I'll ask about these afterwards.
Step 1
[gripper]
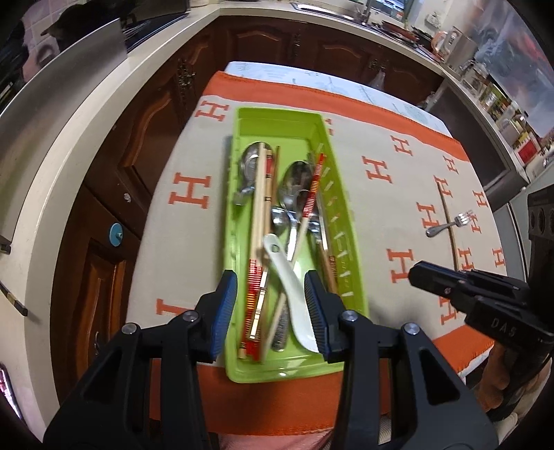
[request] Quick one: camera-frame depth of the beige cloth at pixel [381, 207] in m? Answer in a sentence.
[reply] The depth of the beige cloth at pixel [381, 207] is 0.265 m.
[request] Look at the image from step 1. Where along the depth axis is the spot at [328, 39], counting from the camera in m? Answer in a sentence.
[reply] The spot at [328, 39] appears at a camera distance of 0.629 m.
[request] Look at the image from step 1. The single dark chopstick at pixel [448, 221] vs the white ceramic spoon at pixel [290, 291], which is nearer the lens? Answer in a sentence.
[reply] Out of the single dark chopstick at pixel [448, 221] and the white ceramic spoon at pixel [290, 291], closest to the camera is the white ceramic spoon.
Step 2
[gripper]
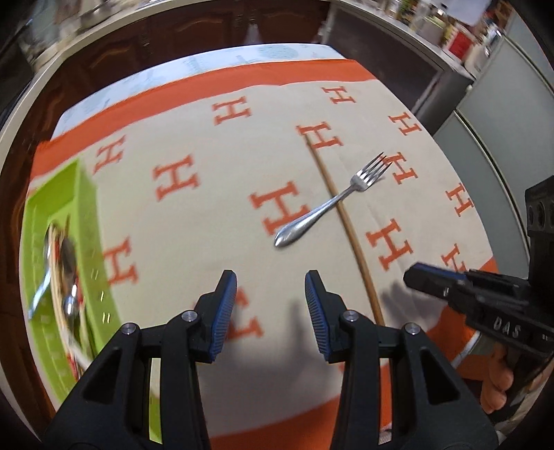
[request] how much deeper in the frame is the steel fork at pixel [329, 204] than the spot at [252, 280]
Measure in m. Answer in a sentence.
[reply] Seen from the camera, the steel fork at pixel [329, 204] lies further off than the spot at [252, 280] by about 0.031 m.
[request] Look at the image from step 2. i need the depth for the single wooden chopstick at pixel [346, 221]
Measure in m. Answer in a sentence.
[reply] The distance between the lens and the single wooden chopstick at pixel [346, 221] is 0.200 m.
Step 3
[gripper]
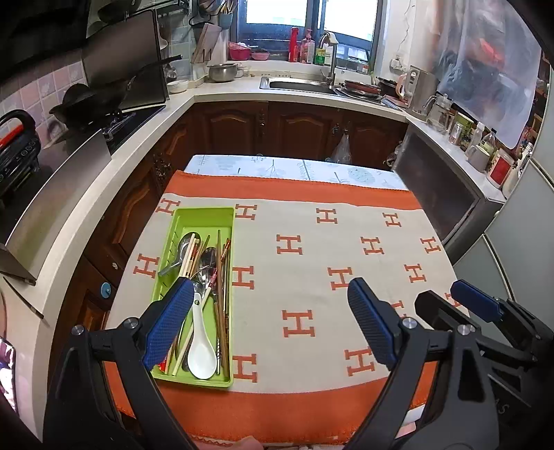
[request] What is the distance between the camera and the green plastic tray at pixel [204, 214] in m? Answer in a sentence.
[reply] The distance from the camera to the green plastic tray at pixel [204, 214] comes out to 0.391 m.
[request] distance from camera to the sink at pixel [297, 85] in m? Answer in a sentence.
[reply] In this image, the depth of the sink at pixel [297, 85] is roughly 1.063 m.
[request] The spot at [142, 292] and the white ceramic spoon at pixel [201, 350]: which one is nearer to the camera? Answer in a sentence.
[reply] Between the spot at [142, 292] and the white ceramic spoon at pixel [201, 350], the one closer to the camera is the white ceramic spoon at pixel [201, 350].
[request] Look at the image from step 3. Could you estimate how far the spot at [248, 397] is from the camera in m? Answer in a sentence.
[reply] The distance from the camera to the spot at [248, 397] is 0.207 m.
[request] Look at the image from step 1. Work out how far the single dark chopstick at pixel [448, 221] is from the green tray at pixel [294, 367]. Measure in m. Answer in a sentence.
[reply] The single dark chopstick at pixel [448, 221] and the green tray at pixel [294, 367] sit about 0.338 m from each other.
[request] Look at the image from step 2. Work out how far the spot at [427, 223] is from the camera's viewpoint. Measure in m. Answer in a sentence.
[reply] The distance from the camera to the spot at [427, 223] comes out to 0.211 m.
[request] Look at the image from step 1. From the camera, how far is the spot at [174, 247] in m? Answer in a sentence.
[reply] The spot at [174, 247] lies at roughly 0.204 m from the camera.
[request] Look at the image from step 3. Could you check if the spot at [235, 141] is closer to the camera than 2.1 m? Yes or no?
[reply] Yes.
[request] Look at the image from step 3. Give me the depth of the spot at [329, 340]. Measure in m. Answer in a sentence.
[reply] The range from the camera to the spot at [329, 340] is 0.271 m.
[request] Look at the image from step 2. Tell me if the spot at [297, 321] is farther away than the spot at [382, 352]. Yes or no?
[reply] Yes.
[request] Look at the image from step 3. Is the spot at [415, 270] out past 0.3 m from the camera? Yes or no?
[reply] Yes.
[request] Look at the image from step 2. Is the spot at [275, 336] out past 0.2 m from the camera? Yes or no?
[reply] No.
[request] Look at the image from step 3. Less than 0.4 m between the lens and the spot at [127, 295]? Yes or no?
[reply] Yes.
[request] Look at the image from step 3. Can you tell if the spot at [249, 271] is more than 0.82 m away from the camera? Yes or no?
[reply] No.
